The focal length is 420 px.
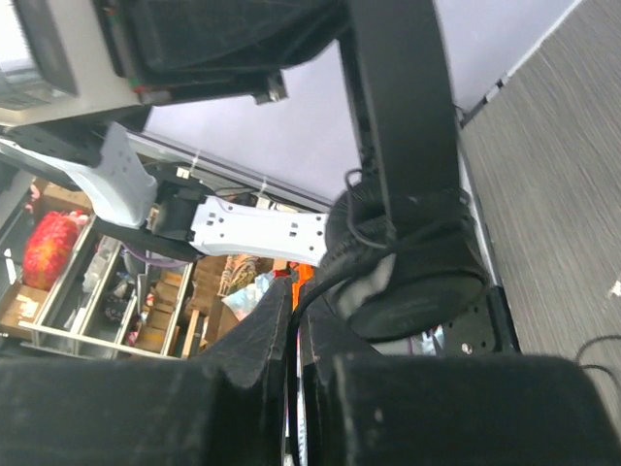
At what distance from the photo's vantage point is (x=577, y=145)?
40.8 centimetres

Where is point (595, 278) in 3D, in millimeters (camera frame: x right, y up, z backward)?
(236, -37, -348)

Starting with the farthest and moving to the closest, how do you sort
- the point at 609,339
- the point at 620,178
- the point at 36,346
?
the point at 36,346 → the point at 620,178 → the point at 609,339

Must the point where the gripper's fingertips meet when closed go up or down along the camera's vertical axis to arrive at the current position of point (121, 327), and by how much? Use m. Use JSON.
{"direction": "down", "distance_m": 0.773}

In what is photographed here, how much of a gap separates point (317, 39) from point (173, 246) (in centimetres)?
35.5

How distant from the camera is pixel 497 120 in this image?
536mm

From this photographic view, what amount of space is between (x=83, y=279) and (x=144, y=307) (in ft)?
1.89

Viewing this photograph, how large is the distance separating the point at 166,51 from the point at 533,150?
0.43 meters

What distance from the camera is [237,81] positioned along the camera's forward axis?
20.3 centimetres

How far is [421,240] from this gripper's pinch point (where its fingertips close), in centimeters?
5.9

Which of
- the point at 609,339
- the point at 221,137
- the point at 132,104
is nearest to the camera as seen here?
the point at 132,104

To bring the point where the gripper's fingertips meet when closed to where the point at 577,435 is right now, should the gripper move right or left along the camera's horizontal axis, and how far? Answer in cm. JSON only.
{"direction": "right", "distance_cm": 2.6}

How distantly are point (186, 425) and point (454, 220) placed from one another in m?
0.16

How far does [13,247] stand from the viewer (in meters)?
3.65

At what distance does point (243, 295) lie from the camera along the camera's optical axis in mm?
3327

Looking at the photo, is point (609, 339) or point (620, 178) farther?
point (620, 178)

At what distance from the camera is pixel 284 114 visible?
2.289 ft

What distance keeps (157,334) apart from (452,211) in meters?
3.75

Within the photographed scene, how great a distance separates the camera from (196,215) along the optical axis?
0.49 metres

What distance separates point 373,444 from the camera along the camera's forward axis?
1.26 inches

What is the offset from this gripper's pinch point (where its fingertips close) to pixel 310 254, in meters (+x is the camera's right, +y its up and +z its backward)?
(0.005, -0.003, -0.294)

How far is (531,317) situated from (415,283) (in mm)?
276

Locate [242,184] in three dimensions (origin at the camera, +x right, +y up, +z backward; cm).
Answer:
(-12.9, 9.0, -79.1)

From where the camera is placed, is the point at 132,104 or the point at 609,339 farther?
the point at 609,339

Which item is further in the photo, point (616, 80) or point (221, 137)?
point (221, 137)

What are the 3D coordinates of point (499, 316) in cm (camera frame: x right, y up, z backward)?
(19.0, -8.5, -42.4)

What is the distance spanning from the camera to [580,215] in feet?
1.25
